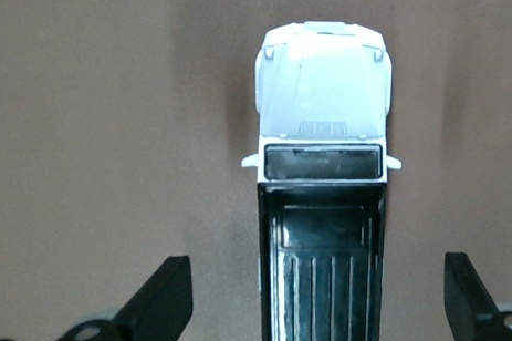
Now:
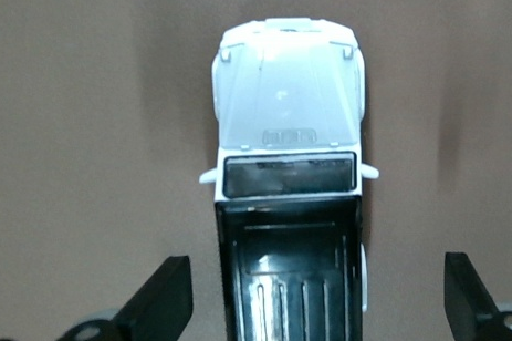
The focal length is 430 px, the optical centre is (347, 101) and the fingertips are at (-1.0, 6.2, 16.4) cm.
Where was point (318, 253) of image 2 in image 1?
[347, 232]
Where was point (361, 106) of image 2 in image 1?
[387, 104]
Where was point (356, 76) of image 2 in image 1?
[384, 77]
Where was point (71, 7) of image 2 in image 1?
[127, 3]
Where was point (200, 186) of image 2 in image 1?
[236, 170]
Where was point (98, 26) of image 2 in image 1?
[151, 21]
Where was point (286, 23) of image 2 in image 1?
[323, 26]
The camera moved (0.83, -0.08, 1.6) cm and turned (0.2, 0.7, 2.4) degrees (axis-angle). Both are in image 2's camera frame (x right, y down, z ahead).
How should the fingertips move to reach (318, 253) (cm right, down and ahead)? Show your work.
In image 1: (347, 232)
Lens distortion: small
Corrected for the turn = (347, 232) rotated by (-0.2, -0.7, -2.4) degrees = (347, 234)
Disparity in x = 347 - 318 = 29 px
Pixels from centre = 347 - 347 = 0 px
Depth = (focal length * move right - pixels from centre * move ahead) / disparity = (430 * 0.83 - 0 * 1.6) / 29 = (356.9 - 0) / 29 = 356.9 / 29 = 12.3 cm
Right of the camera = (x - centre x) * depth / focal length = (318 - 347) * 12.3 / 430 = -0.8 cm
Down from the camera = (y - centre y) * depth / focal length = (253 - 101) * 12.3 / 430 = 4.3 cm
From the fingertips = (right, down, depth) - fingertips = (-0.8, 4.3, 12.3) - (-1.0, 6.2, 16.4) = (0.2, -1.9, -4.1) cm
Between the fingers? no
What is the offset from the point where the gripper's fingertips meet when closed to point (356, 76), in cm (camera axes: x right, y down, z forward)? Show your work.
In image 1: (384, 77)
Lens distortion: small
Corrected for the turn = (384, 77) rotated by (-0.2, -0.7, -2.4) degrees = (378, 77)
Disparity in x = 378 - 356 = 22 px
Pixels from centre = 378 - 347 = 31 px
Depth = (focal length * move right - pixels from centre * move ahead) / disparity = (430 * 0.83 - 31 * 1.6) / 22 = (356.9 - 49.6) / 22 = 307.3 / 22 = 14.0 cm
Right of the camera = (x - centre x) * depth / focal length = (356 - 347) * 14.0 / 430 = 0.3 cm
Down from the camera = (y - centre y) * depth / focal length = (76 - 101) * 14.0 / 430 = -0.8 cm
From the fingertips = (right, down, depth) - fingertips = (0.3, -0.8, 14.0) - (-1.0, 6.2, 16.4) = (1.3, -7.0, -2.4) cm
Between the fingers? no
